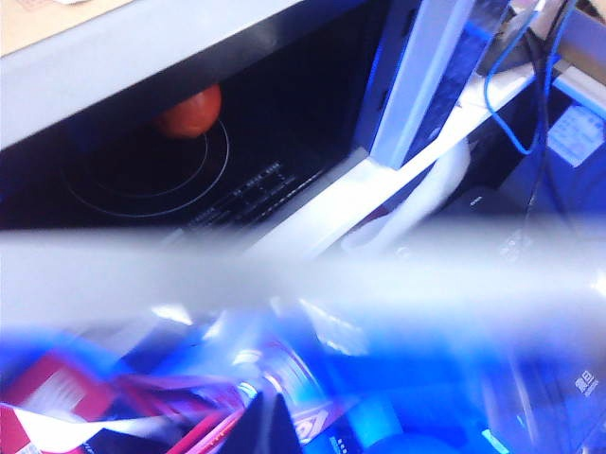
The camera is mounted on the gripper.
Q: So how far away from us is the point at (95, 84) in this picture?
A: Approx. 17.2 centimeters
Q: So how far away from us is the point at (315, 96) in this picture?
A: Approx. 42.0 centimeters
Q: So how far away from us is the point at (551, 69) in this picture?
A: Approx. 61.7 centimeters
